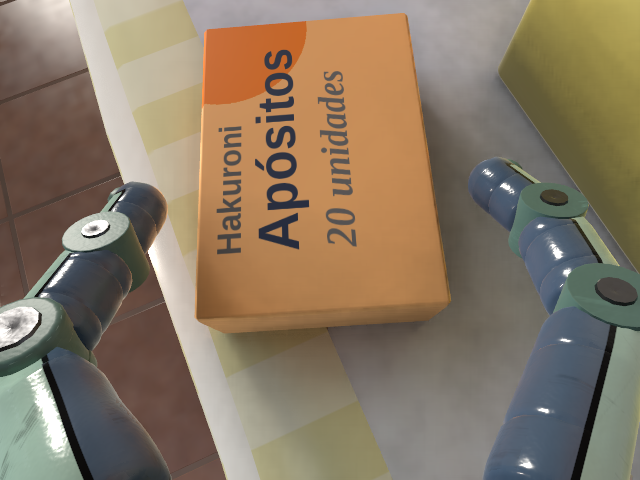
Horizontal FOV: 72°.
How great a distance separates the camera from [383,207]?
0.308 ft

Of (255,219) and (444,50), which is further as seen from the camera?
(444,50)

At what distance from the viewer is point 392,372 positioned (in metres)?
0.104

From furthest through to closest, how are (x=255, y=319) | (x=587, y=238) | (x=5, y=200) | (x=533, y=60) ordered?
(x=5, y=200) > (x=533, y=60) > (x=255, y=319) > (x=587, y=238)

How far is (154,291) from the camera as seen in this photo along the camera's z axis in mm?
962

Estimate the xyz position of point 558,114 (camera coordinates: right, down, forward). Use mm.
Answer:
(60, -32, 111)

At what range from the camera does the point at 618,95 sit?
0.092 metres

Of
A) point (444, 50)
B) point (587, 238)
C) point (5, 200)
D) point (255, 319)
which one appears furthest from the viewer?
point (5, 200)

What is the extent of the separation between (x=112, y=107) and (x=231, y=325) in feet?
0.280

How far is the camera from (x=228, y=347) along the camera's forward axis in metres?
0.107

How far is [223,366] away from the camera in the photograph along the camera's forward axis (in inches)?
4.21

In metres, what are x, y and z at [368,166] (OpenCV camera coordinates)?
(0.011, -0.016, 0.097)

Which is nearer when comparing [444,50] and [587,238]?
[587,238]

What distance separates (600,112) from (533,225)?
0.046m

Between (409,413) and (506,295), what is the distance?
0.123ft

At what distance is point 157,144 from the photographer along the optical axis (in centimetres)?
12.7

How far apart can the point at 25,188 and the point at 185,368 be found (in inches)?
23.72

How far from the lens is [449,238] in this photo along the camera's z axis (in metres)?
0.114

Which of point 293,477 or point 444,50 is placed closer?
point 293,477

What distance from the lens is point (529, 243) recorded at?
2.84 inches

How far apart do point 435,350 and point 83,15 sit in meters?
0.156

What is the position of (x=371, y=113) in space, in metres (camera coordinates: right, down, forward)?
(0.012, -0.029, 0.101)

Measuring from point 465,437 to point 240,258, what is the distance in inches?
2.54
